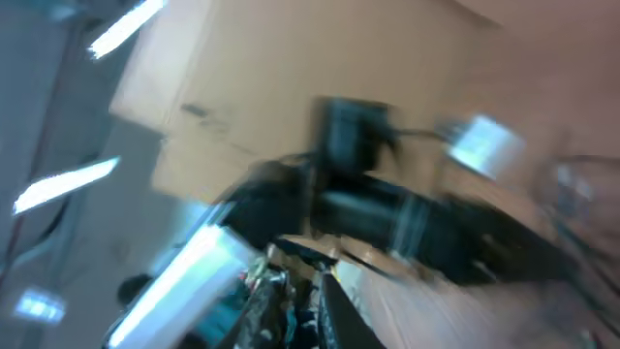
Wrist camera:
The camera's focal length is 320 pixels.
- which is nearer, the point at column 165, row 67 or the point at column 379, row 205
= point at column 379, row 205
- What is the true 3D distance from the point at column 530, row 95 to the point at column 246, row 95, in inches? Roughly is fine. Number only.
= 24
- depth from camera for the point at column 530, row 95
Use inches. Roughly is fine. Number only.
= 22
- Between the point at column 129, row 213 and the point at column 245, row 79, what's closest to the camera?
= point at column 245, row 79
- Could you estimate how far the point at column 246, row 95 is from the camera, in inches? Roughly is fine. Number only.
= 32
